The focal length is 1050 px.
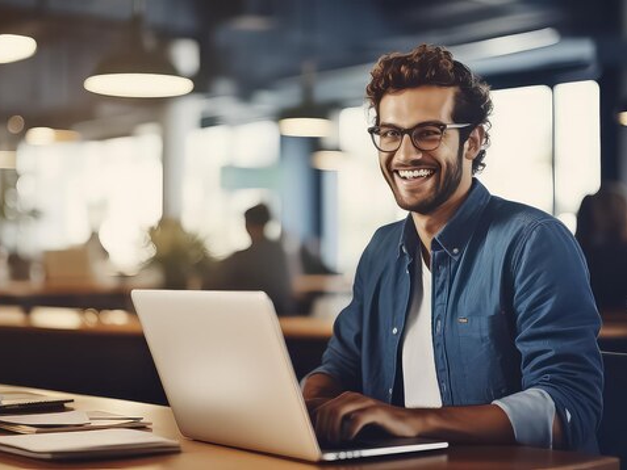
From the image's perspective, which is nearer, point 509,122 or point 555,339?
point 555,339

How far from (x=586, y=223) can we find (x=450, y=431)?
5690 millimetres

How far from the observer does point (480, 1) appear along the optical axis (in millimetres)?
8492

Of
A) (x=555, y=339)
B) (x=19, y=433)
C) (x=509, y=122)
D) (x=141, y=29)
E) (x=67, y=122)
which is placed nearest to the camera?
(x=19, y=433)

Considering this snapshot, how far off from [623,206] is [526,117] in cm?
101

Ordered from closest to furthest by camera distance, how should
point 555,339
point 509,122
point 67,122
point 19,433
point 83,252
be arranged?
point 19,433, point 555,339, point 509,122, point 83,252, point 67,122

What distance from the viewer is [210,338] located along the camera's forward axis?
1718 mm

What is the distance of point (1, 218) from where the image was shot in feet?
36.3

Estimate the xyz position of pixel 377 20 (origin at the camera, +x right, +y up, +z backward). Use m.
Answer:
(0.59, 1.96, -9.59)

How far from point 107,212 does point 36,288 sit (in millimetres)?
1520

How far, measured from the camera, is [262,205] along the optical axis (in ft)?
24.9

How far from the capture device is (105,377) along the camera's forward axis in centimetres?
544

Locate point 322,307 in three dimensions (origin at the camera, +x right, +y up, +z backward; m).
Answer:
(0.05, -0.41, -5.95)

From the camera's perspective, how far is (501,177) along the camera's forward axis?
772cm

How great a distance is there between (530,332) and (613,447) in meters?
0.51

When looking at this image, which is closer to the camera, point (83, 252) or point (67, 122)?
point (83, 252)

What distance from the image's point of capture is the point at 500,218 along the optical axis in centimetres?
261

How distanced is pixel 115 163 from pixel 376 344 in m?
9.30

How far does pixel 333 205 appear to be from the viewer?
34.1 ft

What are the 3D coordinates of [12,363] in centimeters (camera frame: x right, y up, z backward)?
(-168, -71, -583)

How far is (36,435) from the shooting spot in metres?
1.79

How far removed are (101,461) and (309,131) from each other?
327 inches

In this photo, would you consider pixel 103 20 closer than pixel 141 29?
No
